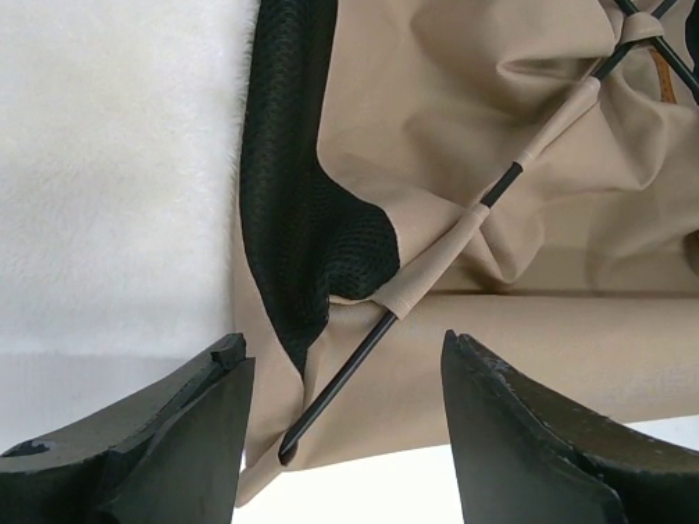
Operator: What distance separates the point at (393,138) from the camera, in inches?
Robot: 12.1 inches
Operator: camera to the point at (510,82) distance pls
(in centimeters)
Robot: 28.7 centimeters
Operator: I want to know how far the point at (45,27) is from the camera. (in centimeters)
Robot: 19.1 centimeters
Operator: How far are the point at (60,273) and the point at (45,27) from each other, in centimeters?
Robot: 8.6 centimeters
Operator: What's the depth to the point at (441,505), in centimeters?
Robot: 35.5 centimeters
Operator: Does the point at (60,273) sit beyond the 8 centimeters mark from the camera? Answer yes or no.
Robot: yes
